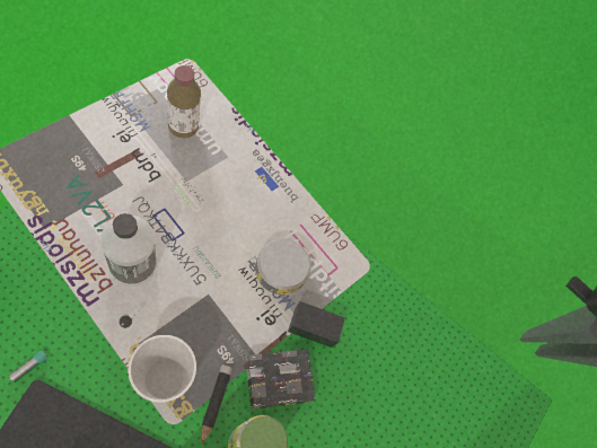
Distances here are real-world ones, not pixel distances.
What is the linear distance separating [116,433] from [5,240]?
0.331 metres

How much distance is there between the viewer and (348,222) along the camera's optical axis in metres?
1.753

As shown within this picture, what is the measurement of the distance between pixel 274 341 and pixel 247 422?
7.17 inches

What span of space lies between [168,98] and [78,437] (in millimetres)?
510

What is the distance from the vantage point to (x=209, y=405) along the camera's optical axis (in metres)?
0.720

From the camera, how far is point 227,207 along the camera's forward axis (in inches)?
34.23

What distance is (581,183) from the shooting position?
204.4 cm

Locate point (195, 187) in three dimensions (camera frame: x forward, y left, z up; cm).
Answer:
(87.2, 17.1, 6.0)

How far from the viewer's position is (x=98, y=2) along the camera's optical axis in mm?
1918

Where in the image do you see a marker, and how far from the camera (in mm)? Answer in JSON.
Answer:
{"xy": [216, 401], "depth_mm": 721}

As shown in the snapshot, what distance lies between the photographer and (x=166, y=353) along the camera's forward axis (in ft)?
2.346

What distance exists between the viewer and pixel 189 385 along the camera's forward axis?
0.643 metres

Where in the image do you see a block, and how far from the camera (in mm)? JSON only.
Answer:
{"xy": [316, 324], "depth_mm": 778}

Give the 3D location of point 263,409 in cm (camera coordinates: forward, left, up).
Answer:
(74.7, 5.1, -26.6)

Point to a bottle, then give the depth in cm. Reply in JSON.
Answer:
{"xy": [183, 103], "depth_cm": 82.3}

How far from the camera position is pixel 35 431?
66.3cm
